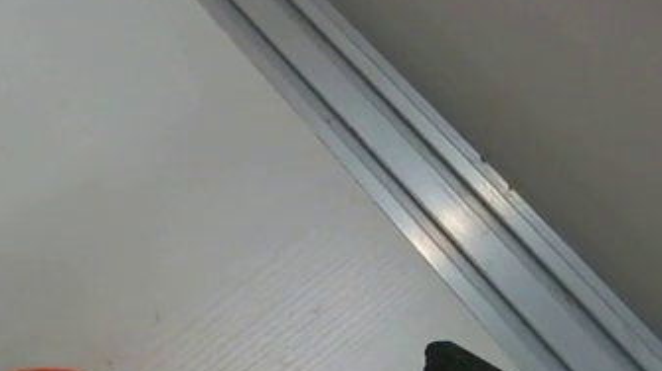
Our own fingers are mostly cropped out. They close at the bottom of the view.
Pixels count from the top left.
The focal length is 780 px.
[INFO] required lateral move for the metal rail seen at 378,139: right
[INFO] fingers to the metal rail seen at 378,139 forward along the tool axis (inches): 11.2
